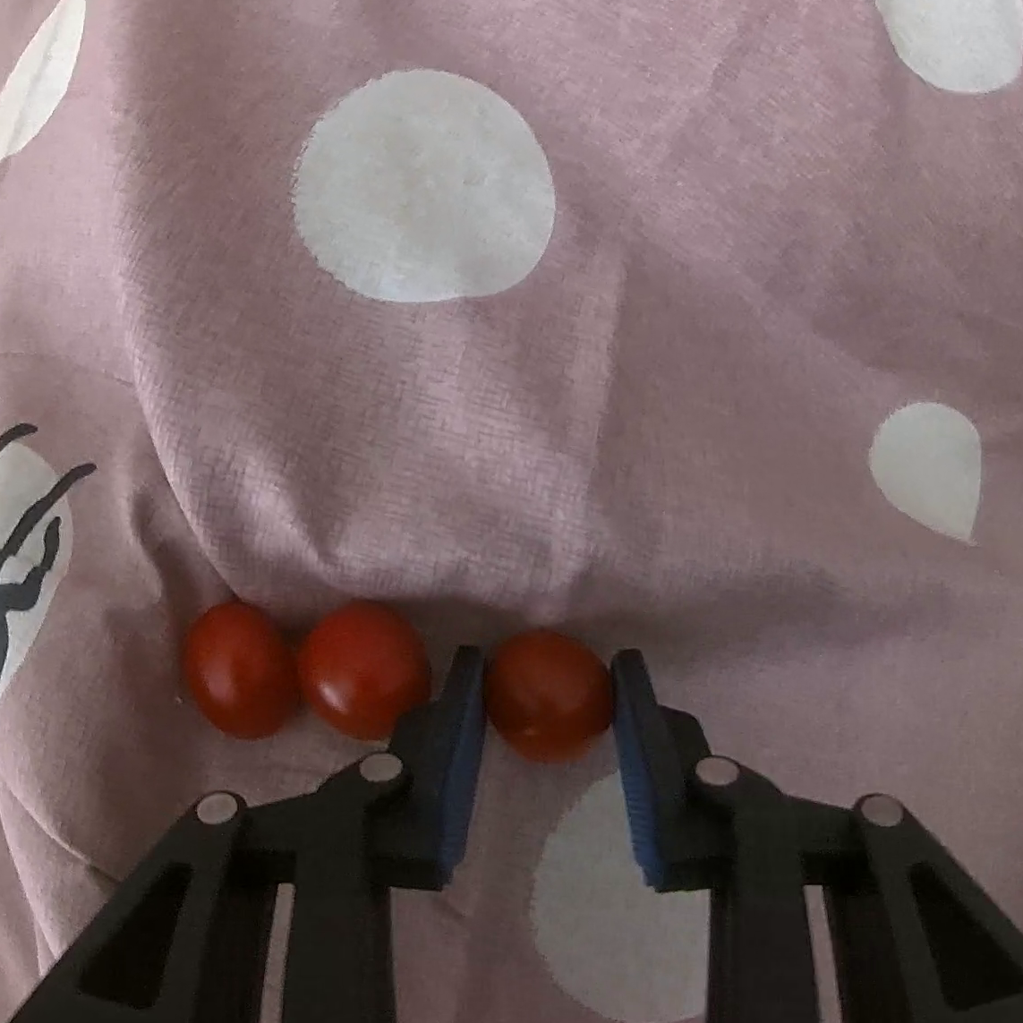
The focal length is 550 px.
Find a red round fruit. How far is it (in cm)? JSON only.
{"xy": [546, 688], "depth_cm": 10.4}
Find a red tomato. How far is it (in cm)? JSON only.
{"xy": [362, 660], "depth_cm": 10.1}
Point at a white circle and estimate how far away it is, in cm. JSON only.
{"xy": [421, 183], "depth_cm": 10.9}
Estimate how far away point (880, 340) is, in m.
0.15
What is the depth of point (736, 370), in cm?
14.5
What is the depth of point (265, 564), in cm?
9.8
